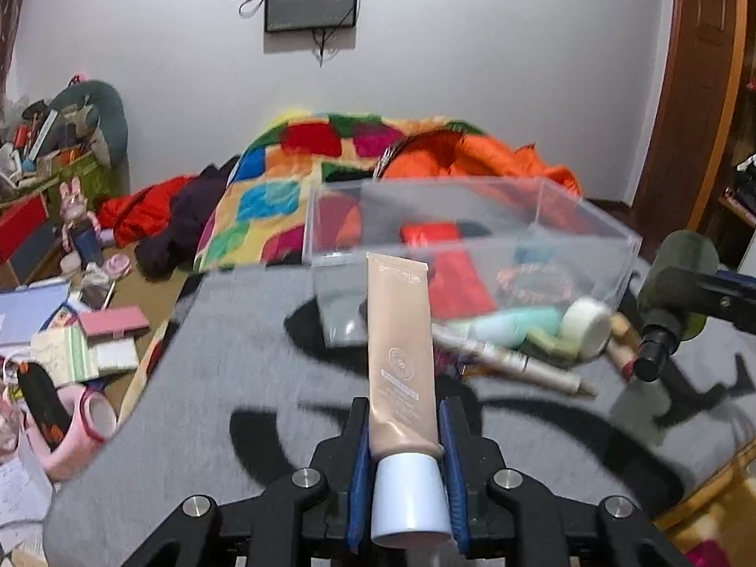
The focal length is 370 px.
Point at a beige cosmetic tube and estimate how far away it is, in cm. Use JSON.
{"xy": [410, 505], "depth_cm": 8.3}
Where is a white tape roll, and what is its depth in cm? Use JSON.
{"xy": [585, 326], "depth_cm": 23.0}
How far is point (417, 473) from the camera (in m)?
0.090
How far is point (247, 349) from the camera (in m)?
0.247
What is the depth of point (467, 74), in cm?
152.6
